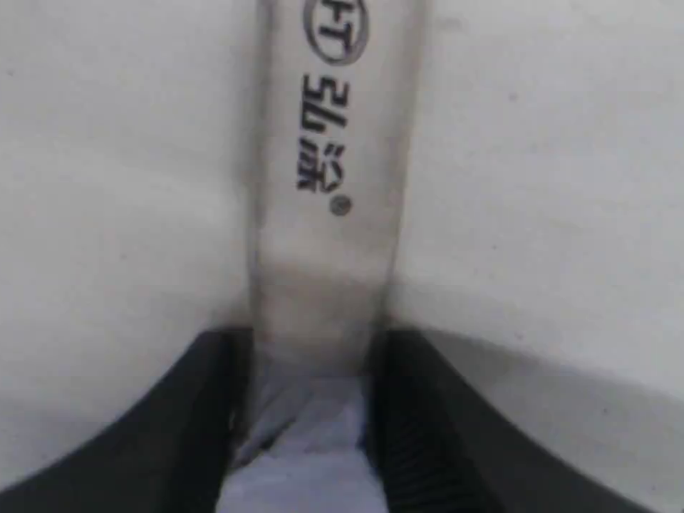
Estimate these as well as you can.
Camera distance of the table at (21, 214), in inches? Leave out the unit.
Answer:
4.3
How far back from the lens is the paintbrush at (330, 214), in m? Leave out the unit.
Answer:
0.101
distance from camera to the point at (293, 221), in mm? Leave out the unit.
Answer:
101
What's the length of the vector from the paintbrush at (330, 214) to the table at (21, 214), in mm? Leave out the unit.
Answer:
55
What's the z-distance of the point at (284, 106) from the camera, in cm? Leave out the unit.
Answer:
9.6
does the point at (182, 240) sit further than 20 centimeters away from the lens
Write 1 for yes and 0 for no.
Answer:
0
